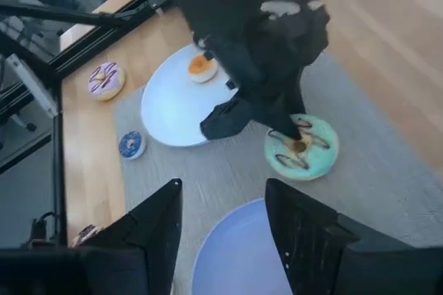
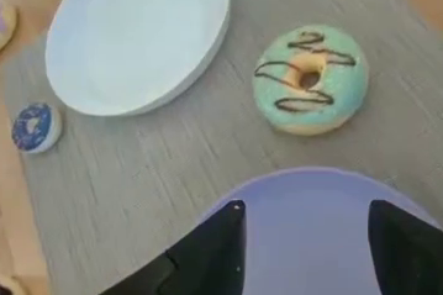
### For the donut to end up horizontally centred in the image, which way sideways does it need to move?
left

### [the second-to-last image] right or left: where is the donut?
left

